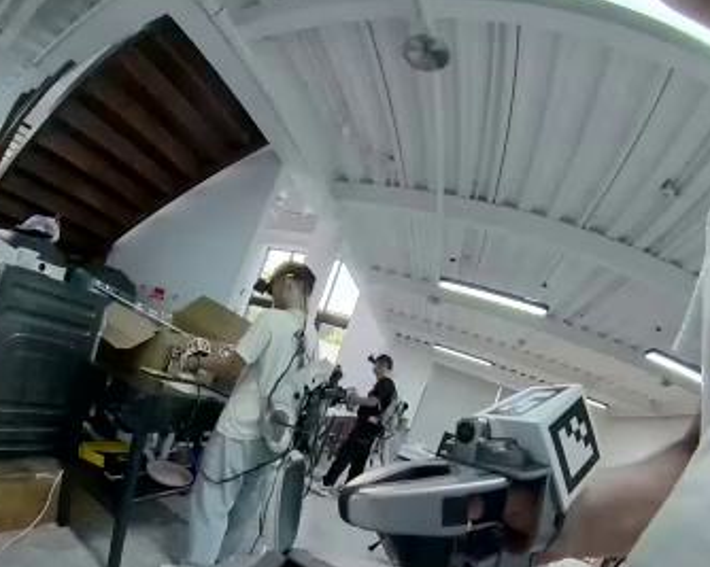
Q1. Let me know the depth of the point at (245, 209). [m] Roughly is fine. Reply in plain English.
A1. The point at (245, 209) sits 2.5m from the camera.

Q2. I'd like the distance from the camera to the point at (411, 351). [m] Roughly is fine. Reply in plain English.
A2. The point at (411, 351) sits 4.7m from the camera.

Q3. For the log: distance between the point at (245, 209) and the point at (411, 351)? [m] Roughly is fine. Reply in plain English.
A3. The straight-line distance between the point at (245, 209) and the point at (411, 351) is 3.2m.

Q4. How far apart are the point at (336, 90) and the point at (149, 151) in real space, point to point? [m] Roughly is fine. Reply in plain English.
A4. Measured point to point, the point at (336, 90) and the point at (149, 151) are 1.5m apart.

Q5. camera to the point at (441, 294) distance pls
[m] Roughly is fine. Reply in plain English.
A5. The distance from the camera to the point at (441, 294) is 4.1m.

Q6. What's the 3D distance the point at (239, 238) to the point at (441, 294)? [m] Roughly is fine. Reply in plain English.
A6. The direct distance between the point at (239, 238) and the point at (441, 294) works out to 2.6m.

